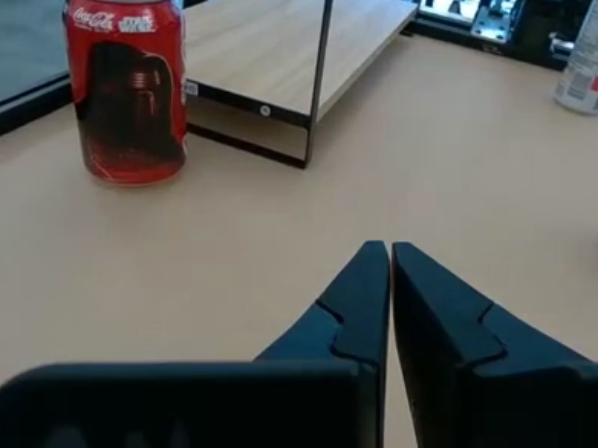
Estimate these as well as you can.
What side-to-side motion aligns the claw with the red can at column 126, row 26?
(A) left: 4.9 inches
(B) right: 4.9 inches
A
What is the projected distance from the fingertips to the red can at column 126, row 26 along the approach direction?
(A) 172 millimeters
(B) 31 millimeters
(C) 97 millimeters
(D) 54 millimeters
A
